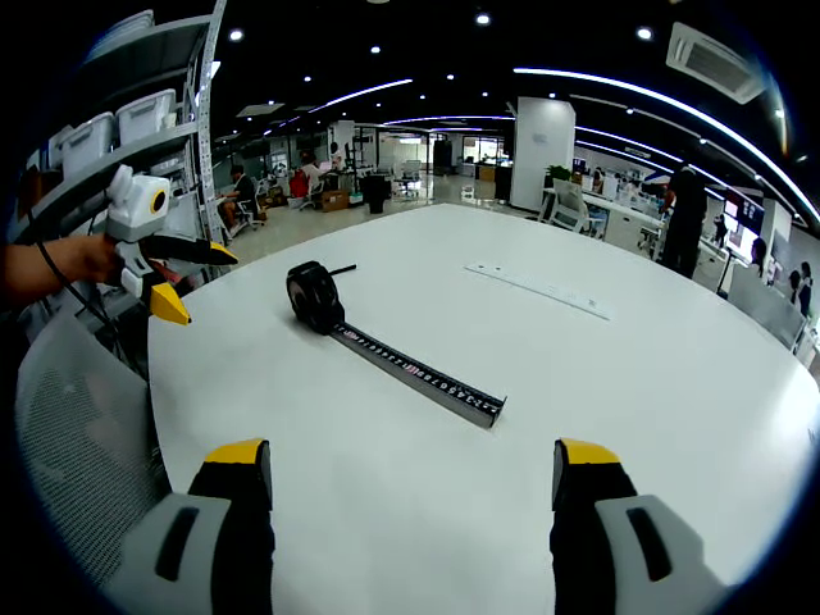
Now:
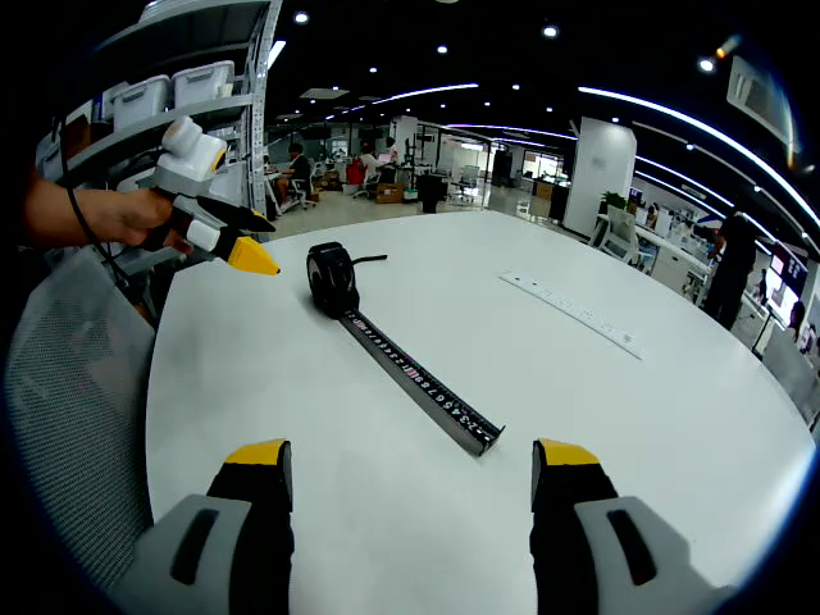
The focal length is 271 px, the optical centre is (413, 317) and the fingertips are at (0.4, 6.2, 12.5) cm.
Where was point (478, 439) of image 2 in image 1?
[486, 413]
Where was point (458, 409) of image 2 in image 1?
[462, 392]
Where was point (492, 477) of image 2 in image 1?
[505, 442]
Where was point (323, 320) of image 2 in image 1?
[313, 337]
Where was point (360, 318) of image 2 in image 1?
[350, 329]
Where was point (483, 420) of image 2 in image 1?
[486, 396]
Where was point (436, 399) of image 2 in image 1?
[440, 387]
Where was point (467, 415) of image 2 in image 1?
[471, 395]
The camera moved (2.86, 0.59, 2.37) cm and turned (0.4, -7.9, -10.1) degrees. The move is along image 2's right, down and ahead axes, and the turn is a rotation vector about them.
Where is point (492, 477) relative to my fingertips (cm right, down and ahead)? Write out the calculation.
Match in image 1: (505, 442)
Lens distortion: too large to triangulate
Estimated depth ~ 17.6 cm
Right of the camera ~ 6.1 cm
Down from the camera ~ 12.3 cm
Offset = (right, down, depth) - fingertips = (6.1, 12.3, 17.6) - (0.4, 6.2, 12.5) = (5.7, 6.1, 5.1) cm
Would closing now pinch that exact spot? no
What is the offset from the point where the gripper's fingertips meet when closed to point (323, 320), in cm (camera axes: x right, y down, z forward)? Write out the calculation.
Match in image 1: (313, 337)
Lens distortion: small
Without the rotation = (313, 337) rotated by (-0.4, 7.9, 10.1) degrees = (351, 324)
Disparity in x = 351 - 323 = 28 px
Pixels from centre = 351 - 413 = -62 px
Depth = (focal length * move right - pixels from centre * move ahead) / disparity = (271 * 2.86 - (-62) * 2.37) / 28 = (775.06 - (-146.94)) / 28 = 922 / 28 = 32.9 cm
Right of the camera ~ -11.4 cm
Down from the camera ~ 0.5 cm
Offset = (right, down, depth) - fingertips = (-11.4, 0.5, 32.9) - (0.4, 6.2, 12.5) = (-11.8, -5.7, 20.4) cm
Would closing now pinch that exact spot? no
